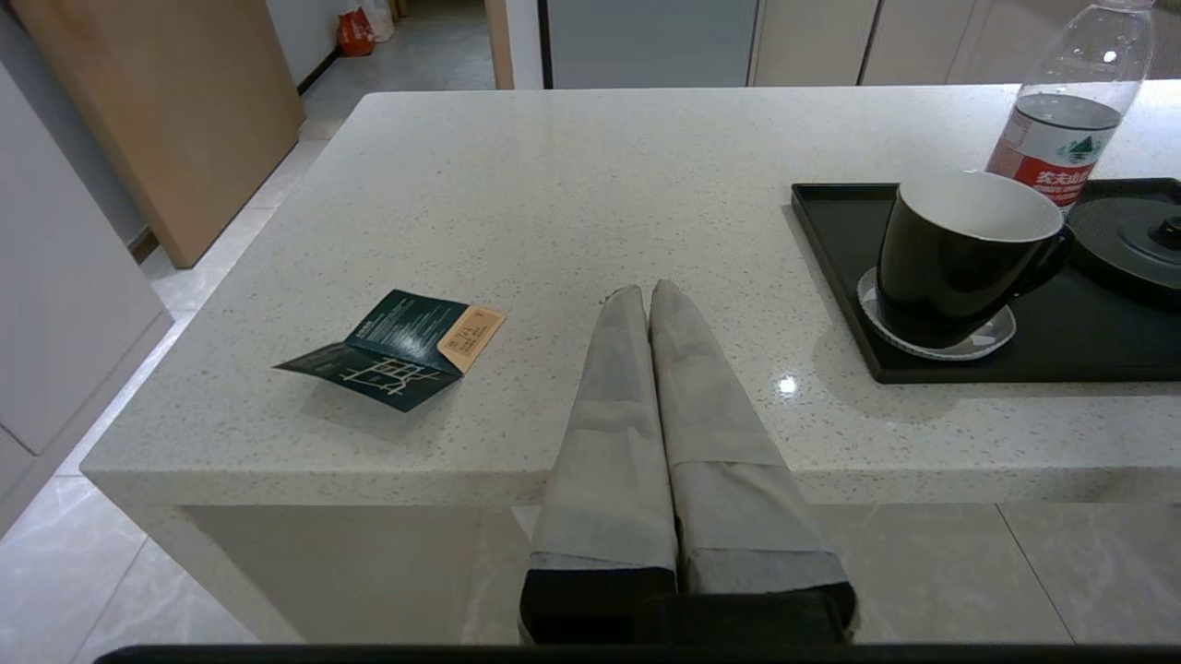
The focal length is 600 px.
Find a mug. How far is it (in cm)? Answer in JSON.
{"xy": [978, 241], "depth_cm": 33.5}
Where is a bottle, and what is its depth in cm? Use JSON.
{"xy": [1084, 79], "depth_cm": 38.4}
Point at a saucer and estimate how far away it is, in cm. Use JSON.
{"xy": [990, 337], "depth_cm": 40.3}
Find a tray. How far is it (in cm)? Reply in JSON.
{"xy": [1092, 335], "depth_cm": 42.0}
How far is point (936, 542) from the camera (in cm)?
120.2
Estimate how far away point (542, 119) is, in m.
0.721
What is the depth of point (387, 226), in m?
0.539
